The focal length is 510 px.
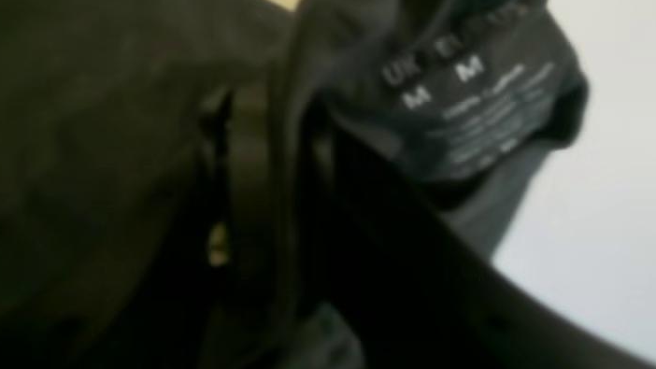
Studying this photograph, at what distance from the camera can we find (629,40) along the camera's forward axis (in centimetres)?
25.3

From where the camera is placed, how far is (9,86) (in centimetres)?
18.1

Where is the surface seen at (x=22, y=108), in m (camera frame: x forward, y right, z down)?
(0.182, -0.116, -0.029)

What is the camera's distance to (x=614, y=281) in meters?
0.276

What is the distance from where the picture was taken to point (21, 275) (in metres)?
0.188

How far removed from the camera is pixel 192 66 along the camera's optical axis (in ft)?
0.622

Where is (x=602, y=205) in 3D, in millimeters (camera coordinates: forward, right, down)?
(266, 132, 9)

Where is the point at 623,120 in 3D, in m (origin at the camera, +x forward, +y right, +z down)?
(0.260, 0.140, -0.031)

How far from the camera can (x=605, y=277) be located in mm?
275

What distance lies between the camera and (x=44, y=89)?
182mm

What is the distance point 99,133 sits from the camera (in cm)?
18.5

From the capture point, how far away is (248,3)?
8.03 inches
